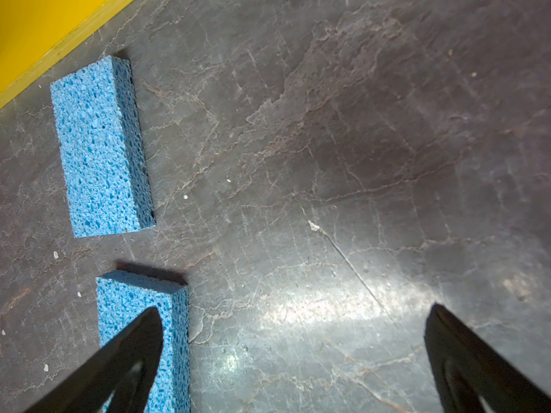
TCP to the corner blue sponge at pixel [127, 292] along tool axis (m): 0.079
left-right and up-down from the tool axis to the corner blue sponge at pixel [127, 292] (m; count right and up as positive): -0.116, -0.076
